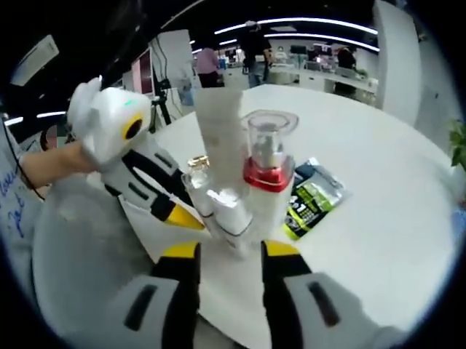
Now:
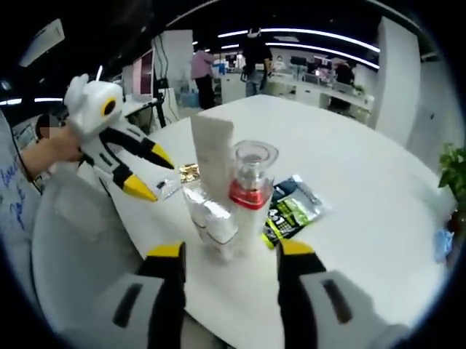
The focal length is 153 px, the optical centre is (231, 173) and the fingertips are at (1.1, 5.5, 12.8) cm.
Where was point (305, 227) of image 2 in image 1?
[328, 214]
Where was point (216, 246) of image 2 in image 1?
[229, 239]
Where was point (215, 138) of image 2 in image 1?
[221, 110]
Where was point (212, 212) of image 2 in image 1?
[222, 200]
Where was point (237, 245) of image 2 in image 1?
[253, 236]
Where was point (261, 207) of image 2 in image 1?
[284, 189]
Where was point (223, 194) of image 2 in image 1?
[236, 177]
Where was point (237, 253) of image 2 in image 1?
[253, 245]
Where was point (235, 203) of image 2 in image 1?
[250, 186]
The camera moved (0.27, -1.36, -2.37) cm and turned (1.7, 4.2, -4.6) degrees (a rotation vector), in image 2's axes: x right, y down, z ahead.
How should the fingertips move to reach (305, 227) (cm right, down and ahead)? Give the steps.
Match in image 1: (328, 214)
Lens distortion: too large to triangulate
Depth: about 23.4 cm
Right of the camera: about 13.0 cm
Down from the camera: about 9.6 cm
Offset = (right, down, depth) - fingertips = (13.0, 9.6, 23.4) - (1.1, 5.5, 12.8) = (11.9, 4.1, 10.6) cm
Would closing now pinch that exact spot? no
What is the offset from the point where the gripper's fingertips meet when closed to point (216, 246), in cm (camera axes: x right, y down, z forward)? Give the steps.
Match in image 1: (229, 239)
Lens distortion: small
With the camera's turn undone = (229, 239) rotated by (-1.7, -4.2, 4.6) degrees = (212, 244)
Disparity in x = 212 - 216 = -4 px, too small to triangulate
Depth: about 16.5 cm
Right of the camera: about -1.8 cm
Down from the camera: about 8.7 cm
Offset = (right, down, depth) - fingertips = (-1.8, 8.7, 16.5) - (1.1, 5.5, 12.8) = (-2.9, 3.2, 3.7) cm
Would closing now pinch that exact spot? no
